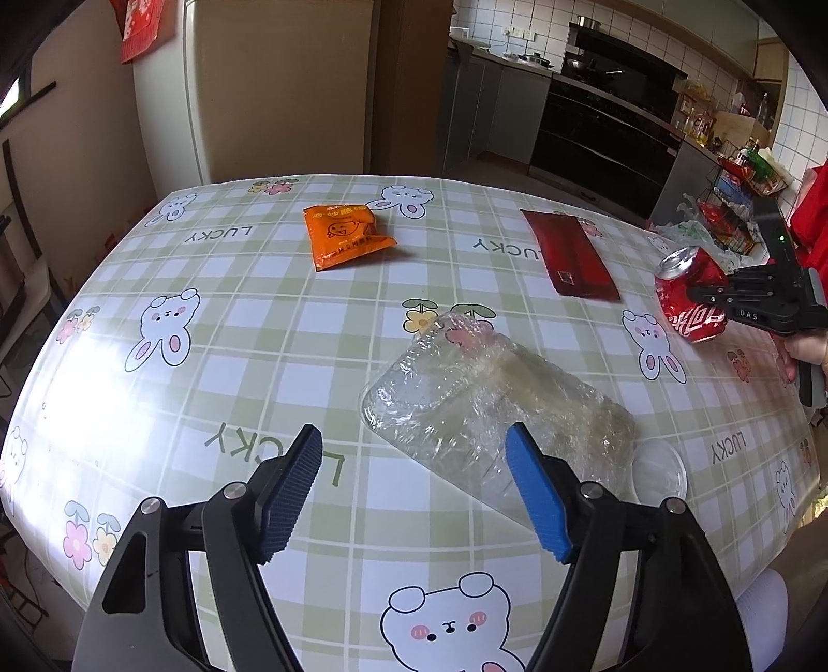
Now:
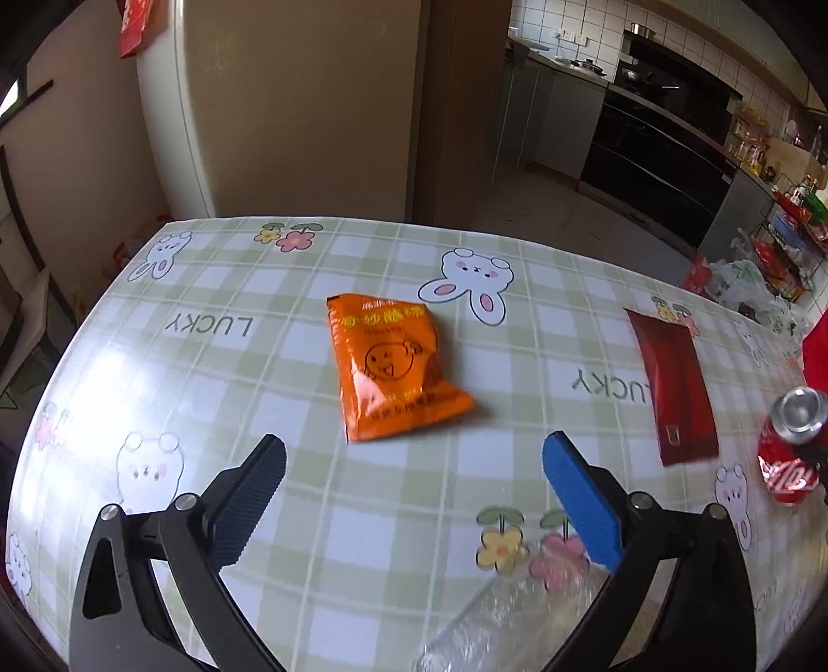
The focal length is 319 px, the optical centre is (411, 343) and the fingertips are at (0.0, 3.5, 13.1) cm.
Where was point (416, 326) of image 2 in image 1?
[362, 214]
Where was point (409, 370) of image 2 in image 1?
[355, 229]
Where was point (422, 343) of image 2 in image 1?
[364, 220]
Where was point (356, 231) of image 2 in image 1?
[322, 180]
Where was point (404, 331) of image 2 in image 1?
[353, 216]
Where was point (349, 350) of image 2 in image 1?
[318, 227]
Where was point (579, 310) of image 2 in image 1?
[484, 213]
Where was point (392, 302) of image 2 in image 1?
[345, 205]
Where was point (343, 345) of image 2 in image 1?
[315, 226]
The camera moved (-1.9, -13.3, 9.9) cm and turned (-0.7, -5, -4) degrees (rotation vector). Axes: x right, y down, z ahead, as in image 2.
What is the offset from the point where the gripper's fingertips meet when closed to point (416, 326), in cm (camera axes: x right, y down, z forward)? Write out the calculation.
Same point in image 1: (362, 214)
Lens distortion: too large to triangulate
Estimated depth ≈ 22.0 cm
Right of the camera = (x - centre x) * depth / focal length = (416 - 411) * 22.0 / 319 = 0.3 cm
Down from the camera = (y - centre y) * depth / focal length = (326 - 343) * 22.0 / 319 = -1.2 cm
Offset = (right, down, depth) - fingertips = (0.3, -1.2, 22.0) - (0.0, 3.5, 13.1) = (0.3, -4.7, 8.9) cm
Between the fingers? no
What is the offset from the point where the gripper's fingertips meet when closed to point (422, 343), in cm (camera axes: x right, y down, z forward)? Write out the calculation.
Same point in image 1: (364, 220)
Lens distortion: too large to triangulate
Estimated depth ≈ 21.1 cm
Right of the camera = (x - centre x) * depth / focal length = (422 - 411) * 21.1 / 319 = 0.7 cm
Down from the camera = (y - centre y) * depth / focal length = (343 - 343) * 21.1 / 319 = 0.0 cm
Offset = (right, down, depth) - fingertips = (0.7, 0.0, 21.1) - (0.0, 3.5, 13.1) = (0.7, -3.5, 8.0) cm
Between the fingers? no
